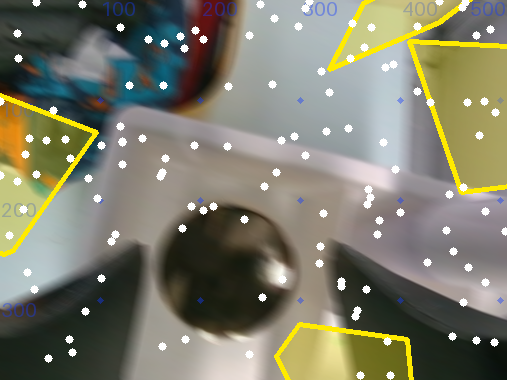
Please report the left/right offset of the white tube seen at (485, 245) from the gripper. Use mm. right 71 mm
